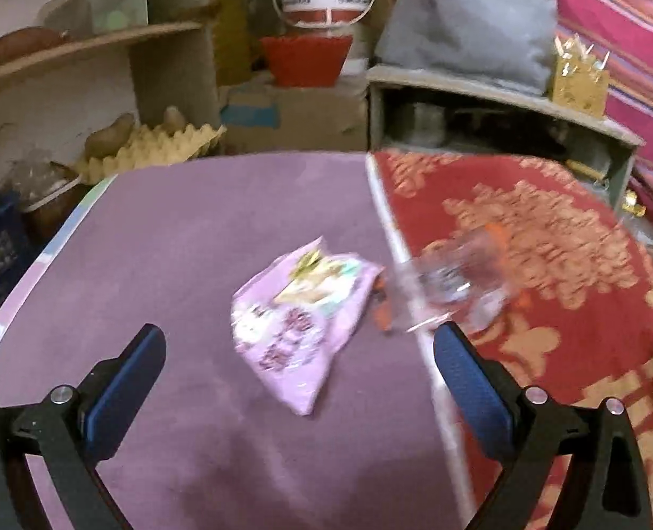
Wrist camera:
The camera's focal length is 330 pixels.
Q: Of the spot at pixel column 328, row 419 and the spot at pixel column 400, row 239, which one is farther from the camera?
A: spot at pixel column 400, row 239
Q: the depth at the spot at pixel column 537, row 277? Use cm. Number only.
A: 23.7
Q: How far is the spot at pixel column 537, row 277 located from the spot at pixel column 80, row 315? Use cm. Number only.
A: 36.9
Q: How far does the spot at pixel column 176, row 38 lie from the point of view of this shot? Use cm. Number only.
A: 55.7
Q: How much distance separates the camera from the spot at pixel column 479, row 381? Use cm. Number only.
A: 8.1
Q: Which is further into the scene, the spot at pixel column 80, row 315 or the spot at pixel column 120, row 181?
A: spot at pixel column 120, row 181
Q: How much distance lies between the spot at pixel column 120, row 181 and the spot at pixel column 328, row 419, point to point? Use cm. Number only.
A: 39.3
